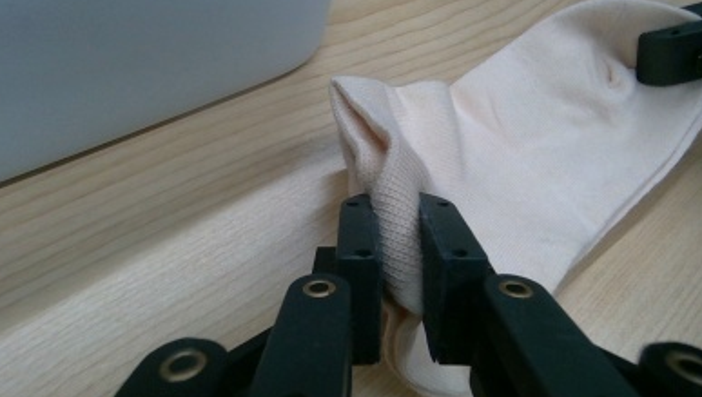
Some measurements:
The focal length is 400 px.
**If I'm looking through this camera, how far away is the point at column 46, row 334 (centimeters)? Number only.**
10.8

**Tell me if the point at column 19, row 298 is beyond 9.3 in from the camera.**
No.

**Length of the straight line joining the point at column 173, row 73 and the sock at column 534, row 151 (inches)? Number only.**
5.0

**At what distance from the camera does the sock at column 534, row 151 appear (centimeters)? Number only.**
14.2

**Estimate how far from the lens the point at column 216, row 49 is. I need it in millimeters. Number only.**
133

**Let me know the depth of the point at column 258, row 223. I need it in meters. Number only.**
0.135

